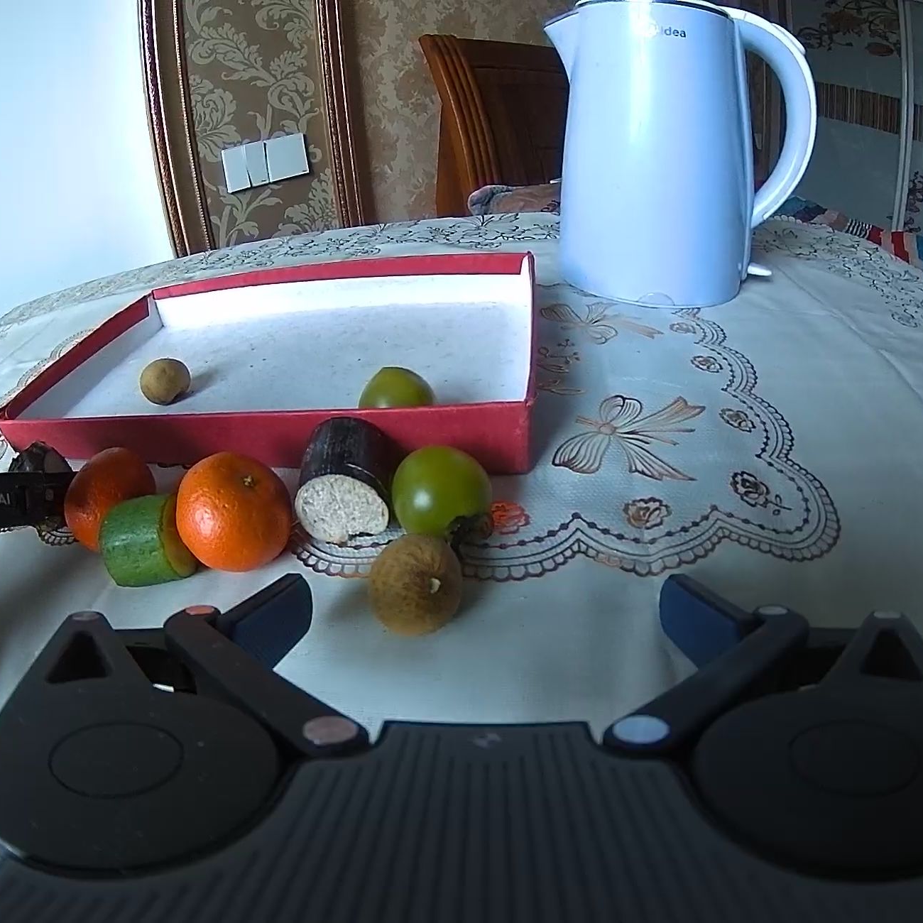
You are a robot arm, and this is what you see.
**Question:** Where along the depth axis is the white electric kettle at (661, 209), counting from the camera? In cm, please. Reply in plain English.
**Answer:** Seen from the camera, the white electric kettle at (661, 209) lies at a depth of 32.5 cm.

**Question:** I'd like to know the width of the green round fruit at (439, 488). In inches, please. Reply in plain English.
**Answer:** The green round fruit at (439, 488) is approximately 1.3 in in width.

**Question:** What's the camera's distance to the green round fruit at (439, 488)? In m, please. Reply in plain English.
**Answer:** From where the picture was taken, the green round fruit at (439, 488) is about 0.171 m away.

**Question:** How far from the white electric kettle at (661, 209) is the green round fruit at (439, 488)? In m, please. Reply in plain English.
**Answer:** The distance separating the green round fruit at (439, 488) and the white electric kettle at (661, 209) is roughly 0.272 m.

